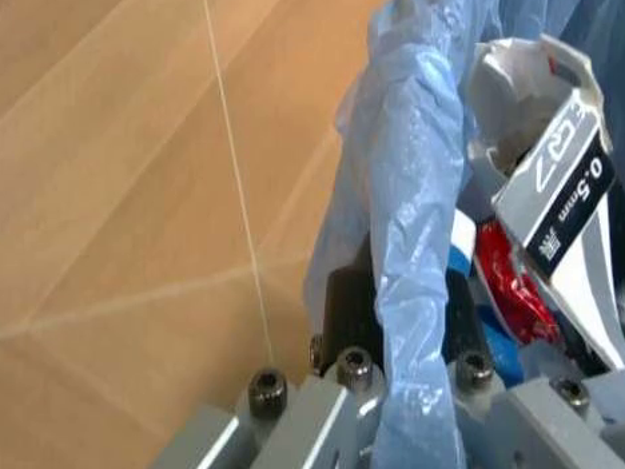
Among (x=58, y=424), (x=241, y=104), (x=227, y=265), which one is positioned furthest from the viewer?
(x=241, y=104)

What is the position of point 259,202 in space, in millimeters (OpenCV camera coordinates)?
(-55, -25, 474)

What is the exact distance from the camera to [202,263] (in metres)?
0.439

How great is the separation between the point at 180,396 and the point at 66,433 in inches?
3.52

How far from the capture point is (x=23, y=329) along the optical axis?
1.305 ft

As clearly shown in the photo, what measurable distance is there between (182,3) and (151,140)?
168mm

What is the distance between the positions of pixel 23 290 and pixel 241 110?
0.253 m

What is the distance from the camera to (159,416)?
0.380 m

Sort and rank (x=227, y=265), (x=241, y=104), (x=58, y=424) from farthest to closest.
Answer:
1. (x=241, y=104)
2. (x=227, y=265)
3. (x=58, y=424)

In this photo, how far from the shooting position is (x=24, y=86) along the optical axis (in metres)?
0.498

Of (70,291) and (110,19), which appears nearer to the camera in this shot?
(70,291)

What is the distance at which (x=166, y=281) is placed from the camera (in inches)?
16.85

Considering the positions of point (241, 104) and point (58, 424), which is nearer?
point (58, 424)

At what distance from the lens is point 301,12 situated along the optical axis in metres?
0.597

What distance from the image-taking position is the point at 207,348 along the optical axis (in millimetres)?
407

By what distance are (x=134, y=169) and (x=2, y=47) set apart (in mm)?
189

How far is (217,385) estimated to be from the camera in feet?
1.294

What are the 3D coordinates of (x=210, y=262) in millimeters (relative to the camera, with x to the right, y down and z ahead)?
(-100, 21, 440)

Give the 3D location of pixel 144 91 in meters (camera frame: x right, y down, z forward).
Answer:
(-0.187, -0.120, 0.513)

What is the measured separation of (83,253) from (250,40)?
0.904 feet

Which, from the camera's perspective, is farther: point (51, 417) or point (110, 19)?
point (110, 19)

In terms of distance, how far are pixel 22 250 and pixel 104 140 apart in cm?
11.3

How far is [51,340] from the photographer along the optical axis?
1.301ft
